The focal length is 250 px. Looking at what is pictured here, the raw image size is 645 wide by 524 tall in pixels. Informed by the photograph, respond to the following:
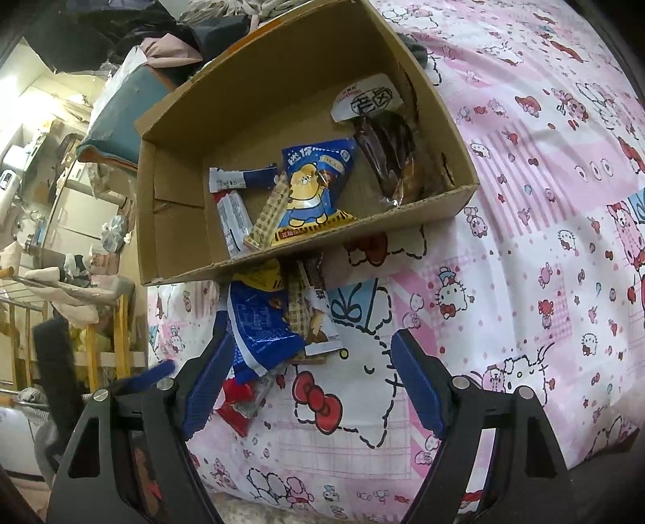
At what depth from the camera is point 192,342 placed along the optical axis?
0.929ft

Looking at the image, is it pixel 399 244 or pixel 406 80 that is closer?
pixel 406 80

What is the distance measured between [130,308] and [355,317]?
1.756 m

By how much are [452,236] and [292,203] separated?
0.132 meters

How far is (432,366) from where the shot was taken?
0.266ft

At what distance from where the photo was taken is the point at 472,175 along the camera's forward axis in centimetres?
8.9

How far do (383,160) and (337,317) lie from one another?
138mm

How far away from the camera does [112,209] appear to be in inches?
77.37

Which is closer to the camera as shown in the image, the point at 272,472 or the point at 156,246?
the point at 272,472

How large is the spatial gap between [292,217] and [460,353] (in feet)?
0.545

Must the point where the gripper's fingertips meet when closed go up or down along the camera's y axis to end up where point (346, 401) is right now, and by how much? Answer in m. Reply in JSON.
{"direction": "down", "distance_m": 0.071}

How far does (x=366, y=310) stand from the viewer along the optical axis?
193 millimetres

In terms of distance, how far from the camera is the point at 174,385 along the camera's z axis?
0.232 ft

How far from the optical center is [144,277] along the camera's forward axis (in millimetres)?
208

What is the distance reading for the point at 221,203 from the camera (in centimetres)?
26.6

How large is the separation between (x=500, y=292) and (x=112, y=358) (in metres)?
1.850

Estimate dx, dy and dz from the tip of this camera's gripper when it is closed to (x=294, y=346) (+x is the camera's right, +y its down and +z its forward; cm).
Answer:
(-1.5, 2.4, 5.8)

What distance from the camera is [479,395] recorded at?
6.1cm

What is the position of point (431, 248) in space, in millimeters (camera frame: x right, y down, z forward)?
(93, -15, 179)

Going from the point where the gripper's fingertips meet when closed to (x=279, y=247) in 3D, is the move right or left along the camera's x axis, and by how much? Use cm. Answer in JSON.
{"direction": "left", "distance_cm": 1.9}

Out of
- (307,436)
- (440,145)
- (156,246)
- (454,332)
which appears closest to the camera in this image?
(440,145)

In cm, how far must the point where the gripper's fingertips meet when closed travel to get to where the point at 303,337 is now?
6.5

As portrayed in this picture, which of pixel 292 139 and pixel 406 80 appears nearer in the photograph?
pixel 406 80

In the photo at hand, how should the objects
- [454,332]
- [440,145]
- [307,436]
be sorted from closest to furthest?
[440,145] < [454,332] < [307,436]

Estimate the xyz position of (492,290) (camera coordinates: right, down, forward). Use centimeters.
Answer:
(13.0, 1.6, 14.5)

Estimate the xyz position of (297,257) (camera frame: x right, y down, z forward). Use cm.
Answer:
(-1.3, -0.9, 20.7)

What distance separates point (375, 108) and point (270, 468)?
365 millimetres
